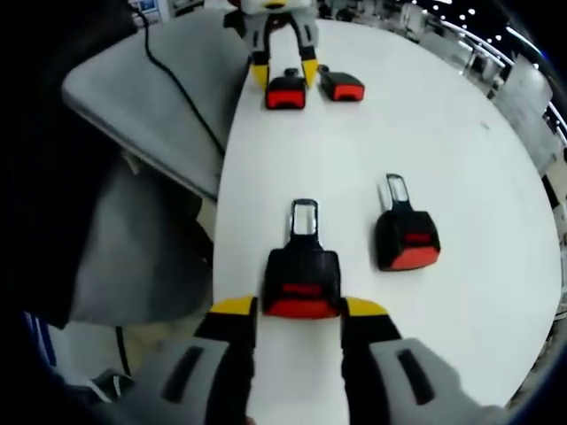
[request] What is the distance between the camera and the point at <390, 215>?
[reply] About 13.1 cm
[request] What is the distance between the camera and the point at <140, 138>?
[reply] About 10.0 cm
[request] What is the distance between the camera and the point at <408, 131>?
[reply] About 20.1 cm
